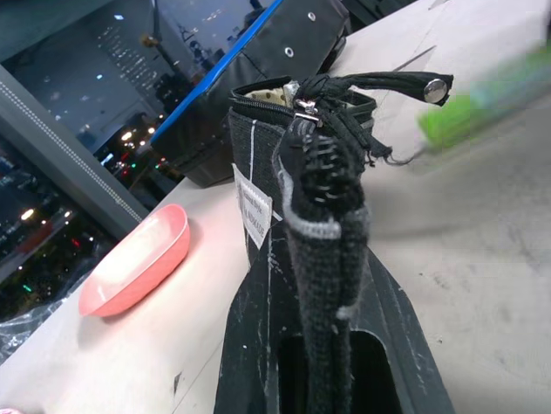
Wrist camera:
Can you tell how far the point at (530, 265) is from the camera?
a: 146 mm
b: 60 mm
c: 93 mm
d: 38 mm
a
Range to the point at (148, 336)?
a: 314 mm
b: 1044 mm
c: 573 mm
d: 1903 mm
a
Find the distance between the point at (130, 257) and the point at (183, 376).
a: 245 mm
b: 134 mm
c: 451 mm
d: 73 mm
a
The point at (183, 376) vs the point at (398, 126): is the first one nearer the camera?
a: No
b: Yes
b
